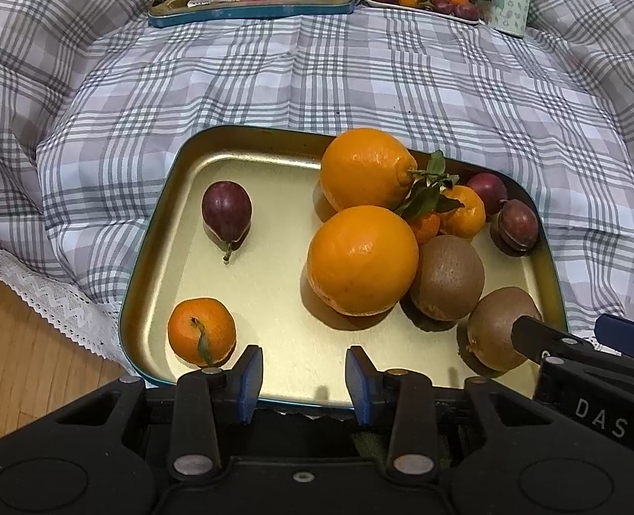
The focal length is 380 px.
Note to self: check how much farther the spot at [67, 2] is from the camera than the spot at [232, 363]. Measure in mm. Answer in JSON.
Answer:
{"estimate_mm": 75}
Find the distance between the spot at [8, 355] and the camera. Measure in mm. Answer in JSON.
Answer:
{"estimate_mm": 757}
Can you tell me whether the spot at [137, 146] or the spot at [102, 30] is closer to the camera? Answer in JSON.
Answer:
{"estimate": "spot at [137, 146]"}
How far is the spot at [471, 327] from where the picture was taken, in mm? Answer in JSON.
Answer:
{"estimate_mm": 235}
